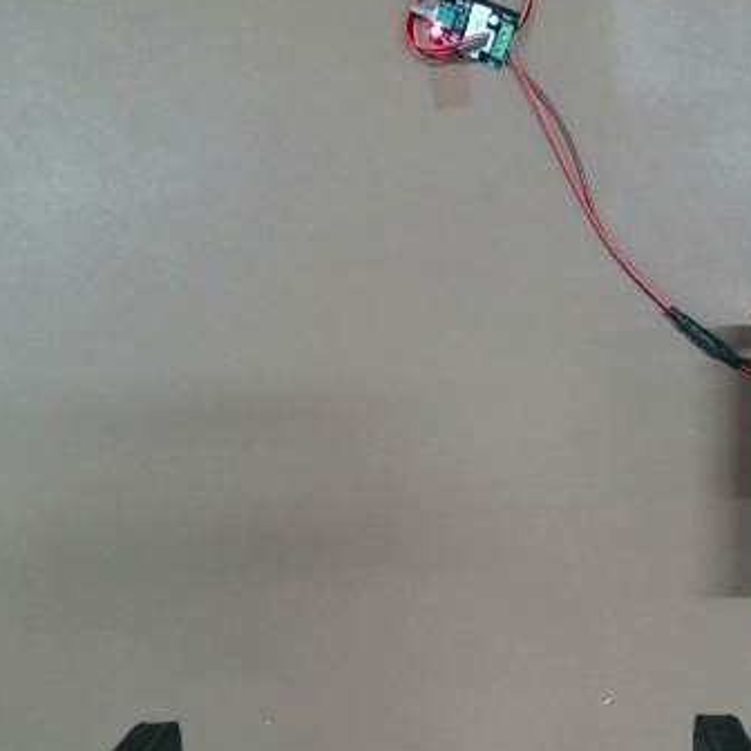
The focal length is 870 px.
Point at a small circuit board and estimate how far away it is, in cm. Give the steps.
Pixel: (463, 16)
Edge pixels: (437, 13), (510, 42)
Size in the image = √((510 − 437)² + (42 − 13)²) = 79 px
Physical size ≈ 4.8 cm
Depth = focal length × physical size ÷ size in the image = 870 × 4.8 ÷ 79 = 52.9 cm
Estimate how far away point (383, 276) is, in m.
0.571
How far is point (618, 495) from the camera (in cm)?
59.4
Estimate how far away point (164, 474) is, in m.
0.605
